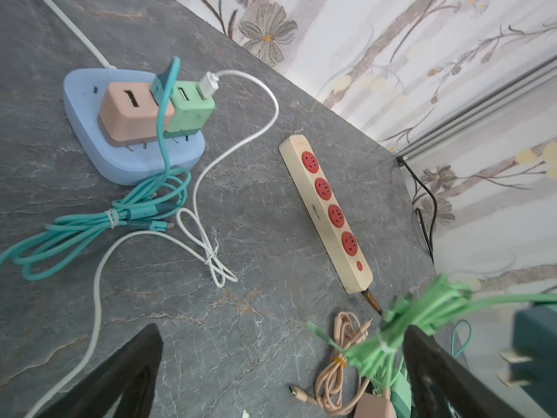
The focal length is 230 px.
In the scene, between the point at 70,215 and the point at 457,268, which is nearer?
the point at 70,215

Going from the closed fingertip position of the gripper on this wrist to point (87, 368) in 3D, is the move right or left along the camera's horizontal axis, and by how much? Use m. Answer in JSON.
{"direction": "left", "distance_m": 0.129}

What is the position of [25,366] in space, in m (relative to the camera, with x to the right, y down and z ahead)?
(-0.149, 0.087, 0.143)

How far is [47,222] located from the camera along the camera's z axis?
0.173 meters

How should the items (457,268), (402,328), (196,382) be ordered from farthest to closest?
(457,268), (196,382), (402,328)

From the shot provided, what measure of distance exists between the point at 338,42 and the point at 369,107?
0.203 m

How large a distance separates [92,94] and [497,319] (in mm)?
866

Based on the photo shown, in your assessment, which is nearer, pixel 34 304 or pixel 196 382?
pixel 34 304

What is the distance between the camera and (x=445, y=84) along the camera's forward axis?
0.585 m

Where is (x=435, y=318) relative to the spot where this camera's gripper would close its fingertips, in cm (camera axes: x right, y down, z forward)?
(8.2, 0.6, 2.9)

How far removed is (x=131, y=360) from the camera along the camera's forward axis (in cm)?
7.9

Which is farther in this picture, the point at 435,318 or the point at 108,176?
the point at 108,176

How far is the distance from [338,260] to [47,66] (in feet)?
1.231

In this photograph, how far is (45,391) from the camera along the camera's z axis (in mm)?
145

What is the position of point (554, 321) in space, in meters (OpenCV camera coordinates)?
(0.129, 0.049, 0.105)

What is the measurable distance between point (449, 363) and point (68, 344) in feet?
0.694

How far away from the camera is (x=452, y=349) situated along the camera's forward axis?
1.707ft

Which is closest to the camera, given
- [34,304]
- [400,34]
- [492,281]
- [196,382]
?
[34,304]

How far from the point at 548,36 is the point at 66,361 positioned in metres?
0.934

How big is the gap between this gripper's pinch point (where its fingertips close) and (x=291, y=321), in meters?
0.192

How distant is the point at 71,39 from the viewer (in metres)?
0.231

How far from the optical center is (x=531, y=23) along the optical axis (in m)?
0.473

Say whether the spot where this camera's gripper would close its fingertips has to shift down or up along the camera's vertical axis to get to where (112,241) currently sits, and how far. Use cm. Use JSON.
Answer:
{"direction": "up", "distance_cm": 2.5}

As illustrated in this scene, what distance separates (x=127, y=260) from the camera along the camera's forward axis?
0.638 feet

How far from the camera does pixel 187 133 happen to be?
232mm

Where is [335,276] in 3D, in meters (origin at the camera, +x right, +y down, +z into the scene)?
(0.087, 0.095, 0.353)

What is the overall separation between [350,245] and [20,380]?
1.118 feet
